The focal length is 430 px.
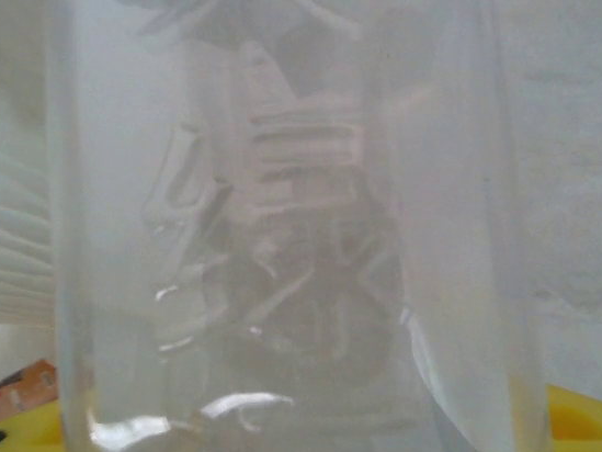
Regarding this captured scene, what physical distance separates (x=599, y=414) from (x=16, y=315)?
0.978ft

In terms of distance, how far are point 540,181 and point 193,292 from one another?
0.775 ft

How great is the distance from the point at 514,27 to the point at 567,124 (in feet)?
0.291

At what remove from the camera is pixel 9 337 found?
34.1 cm

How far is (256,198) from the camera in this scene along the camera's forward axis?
322 mm

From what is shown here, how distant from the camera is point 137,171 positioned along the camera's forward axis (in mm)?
311

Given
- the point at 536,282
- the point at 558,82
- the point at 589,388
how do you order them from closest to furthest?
the point at 589,388
the point at 536,282
the point at 558,82

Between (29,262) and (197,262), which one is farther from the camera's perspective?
(197,262)

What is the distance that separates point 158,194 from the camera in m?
0.310

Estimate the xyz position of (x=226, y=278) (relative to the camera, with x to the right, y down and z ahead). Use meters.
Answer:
(-0.052, 0.036, 0.303)

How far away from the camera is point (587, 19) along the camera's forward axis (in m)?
0.292

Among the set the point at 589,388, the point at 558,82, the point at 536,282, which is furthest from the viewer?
the point at 558,82

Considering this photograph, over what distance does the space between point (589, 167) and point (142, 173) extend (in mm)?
296

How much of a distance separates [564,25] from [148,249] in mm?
331

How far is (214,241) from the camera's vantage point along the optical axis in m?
0.311

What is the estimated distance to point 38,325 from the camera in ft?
1.089

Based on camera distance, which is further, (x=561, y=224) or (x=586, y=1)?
(x=586, y=1)

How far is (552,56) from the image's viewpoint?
290 mm

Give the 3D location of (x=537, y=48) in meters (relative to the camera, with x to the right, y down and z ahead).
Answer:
(0.167, -0.125, 0.296)

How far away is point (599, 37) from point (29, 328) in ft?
1.533

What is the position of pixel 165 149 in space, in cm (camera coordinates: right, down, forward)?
(-10.0, -5.6, 32.0)

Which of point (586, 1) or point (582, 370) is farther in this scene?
point (586, 1)

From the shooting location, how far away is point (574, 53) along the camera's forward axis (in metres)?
0.286
